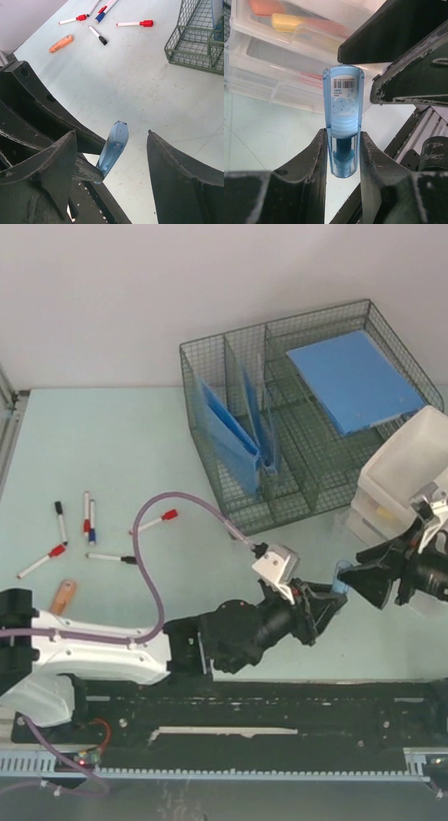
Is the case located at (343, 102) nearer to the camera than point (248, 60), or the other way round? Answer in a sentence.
Depth-wise, of point (248, 60) and the case located at (343, 102), the nearer is the case located at (343, 102).
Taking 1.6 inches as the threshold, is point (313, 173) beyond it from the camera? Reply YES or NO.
YES
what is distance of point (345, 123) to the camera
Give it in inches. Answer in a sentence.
Point (345, 123) has a depth from the camera of 5.3 inches.
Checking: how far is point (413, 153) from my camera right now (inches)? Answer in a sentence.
The depth of point (413, 153) is 17.7 inches.
